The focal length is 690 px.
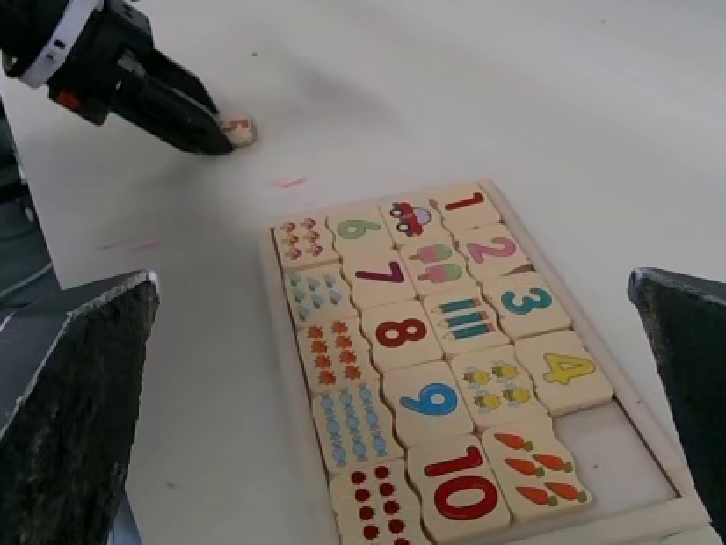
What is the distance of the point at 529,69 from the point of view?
46.7 cm

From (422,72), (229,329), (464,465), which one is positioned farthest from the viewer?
(422,72)

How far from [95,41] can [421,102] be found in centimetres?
20.1

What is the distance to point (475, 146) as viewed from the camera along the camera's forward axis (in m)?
0.399

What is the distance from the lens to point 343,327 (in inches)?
11.57

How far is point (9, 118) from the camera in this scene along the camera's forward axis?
0.468m

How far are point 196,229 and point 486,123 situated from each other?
0.186 m

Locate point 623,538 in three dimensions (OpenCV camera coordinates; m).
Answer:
(0.082, 0.084, 0.222)

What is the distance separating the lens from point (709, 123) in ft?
1.315

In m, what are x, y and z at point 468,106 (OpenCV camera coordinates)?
(0.066, -0.105, 0.434)

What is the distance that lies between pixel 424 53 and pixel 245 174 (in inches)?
7.24

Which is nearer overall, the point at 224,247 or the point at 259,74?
the point at 224,247

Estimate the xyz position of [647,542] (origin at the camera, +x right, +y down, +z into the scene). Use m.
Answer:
(0.089, 0.085, 0.221)

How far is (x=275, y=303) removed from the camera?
12.20 inches

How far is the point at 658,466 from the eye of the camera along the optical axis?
0.240 m

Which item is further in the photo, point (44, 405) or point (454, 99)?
point (454, 99)

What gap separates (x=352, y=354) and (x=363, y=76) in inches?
10.13

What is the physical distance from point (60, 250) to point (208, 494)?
17.5cm

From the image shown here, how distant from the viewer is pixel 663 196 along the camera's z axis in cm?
35.3

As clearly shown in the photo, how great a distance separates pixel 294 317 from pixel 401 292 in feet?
0.160

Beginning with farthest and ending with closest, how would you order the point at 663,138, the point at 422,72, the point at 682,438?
the point at 422,72 > the point at 663,138 > the point at 682,438

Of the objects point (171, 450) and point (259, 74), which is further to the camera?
point (259, 74)

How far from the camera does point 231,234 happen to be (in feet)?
1.156
